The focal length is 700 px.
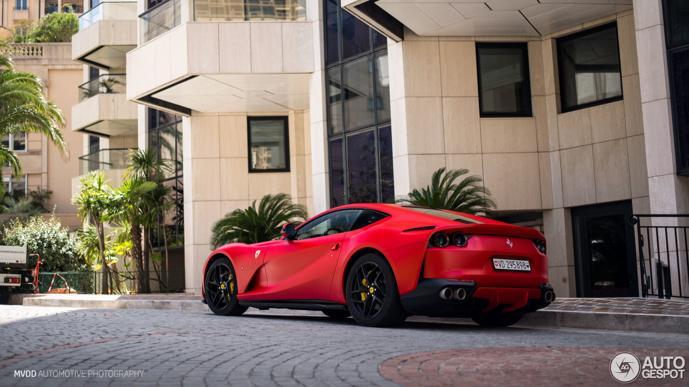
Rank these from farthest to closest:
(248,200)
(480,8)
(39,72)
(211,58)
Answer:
(39,72) → (248,200) → (211,58) → (480,8)

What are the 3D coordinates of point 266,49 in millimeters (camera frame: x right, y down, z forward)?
(-1872, -3441, 16672)

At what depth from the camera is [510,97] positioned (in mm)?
15289

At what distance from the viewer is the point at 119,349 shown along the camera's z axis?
5.45 m

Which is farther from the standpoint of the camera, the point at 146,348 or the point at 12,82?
the point at 12,82

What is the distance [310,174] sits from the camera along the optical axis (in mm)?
20266

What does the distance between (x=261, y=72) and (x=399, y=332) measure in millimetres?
10952

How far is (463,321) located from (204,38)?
413 inches

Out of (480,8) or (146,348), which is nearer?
(146,348)

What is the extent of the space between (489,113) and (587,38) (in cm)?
253

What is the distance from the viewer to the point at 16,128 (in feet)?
81.4

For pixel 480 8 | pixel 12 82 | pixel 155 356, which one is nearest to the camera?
pixel 155 356

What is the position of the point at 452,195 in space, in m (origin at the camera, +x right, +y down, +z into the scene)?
(2.00, 0.04, 12.84)

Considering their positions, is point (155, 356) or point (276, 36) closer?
point (155, 356)

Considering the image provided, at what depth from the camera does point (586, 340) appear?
6.43 m

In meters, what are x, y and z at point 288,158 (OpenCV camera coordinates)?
(-1.68, -1.04, 20.83)

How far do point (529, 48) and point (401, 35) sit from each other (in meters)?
2.90

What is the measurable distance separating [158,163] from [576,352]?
1826cm

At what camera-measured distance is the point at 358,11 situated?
13.3 m

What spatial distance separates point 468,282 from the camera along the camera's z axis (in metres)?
6.77

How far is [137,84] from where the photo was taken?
18.2 metres

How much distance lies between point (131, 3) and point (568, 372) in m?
24.2

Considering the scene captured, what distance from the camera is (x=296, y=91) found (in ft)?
60.5
